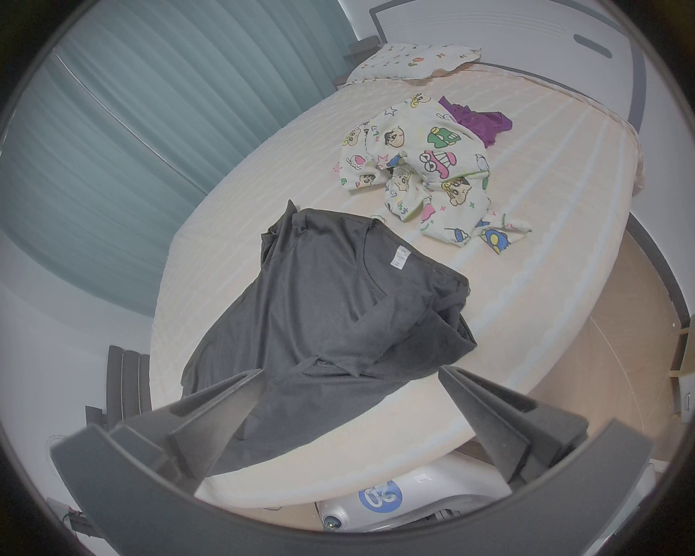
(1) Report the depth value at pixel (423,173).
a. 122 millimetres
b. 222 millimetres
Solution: b.
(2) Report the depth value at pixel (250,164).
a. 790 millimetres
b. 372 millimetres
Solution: a.
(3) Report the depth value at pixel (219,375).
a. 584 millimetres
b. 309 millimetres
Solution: b.
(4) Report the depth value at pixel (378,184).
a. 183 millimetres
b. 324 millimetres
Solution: b.
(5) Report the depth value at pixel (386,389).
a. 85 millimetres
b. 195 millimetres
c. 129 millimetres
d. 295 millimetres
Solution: b.
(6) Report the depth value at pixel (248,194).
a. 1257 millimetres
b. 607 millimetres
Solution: b.
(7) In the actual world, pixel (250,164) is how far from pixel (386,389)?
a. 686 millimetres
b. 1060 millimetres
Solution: b.
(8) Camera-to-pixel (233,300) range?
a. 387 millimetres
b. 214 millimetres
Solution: a.
